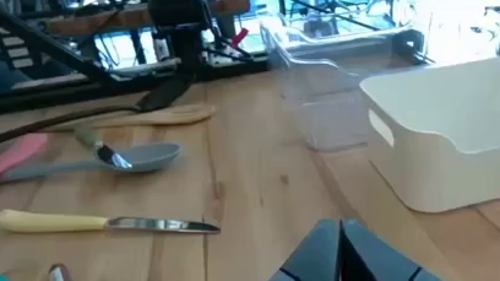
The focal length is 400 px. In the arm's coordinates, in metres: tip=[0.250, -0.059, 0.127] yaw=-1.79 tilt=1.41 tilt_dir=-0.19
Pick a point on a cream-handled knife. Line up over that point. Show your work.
Cream-handled knife: pixel (16, 221)
Going straight down, the gripper lands: below the picture
Offset right in the picture ≈ -0.294 m
Offset up in the picture ≈ 0.203 m
Picture right, in the arm's axes = (cos(yaw), sin(yaw)) = (cos(-1.79), sin(-1.79)) = (-0.217, -0.976)
Picture up, in the arm's axes = (-sin(yaw), cos(yaw)) = (0.976, -0.217)
Move = offset right × picture right + offset up × picture up = -0.294 × (-0.217, -0.976) + 0.203 × (0.976, -0.217) = (0.262, 0.243) m
Goal = tip + move = (0.250, -0.059) + (0.262, 0.243) = (0.512, 0.184) m
Length of the move = √(0.262² + 0.243²) = 0.357 m
Lined up already (within 0.02 m)? 0.357 ≥ 0.02, so no
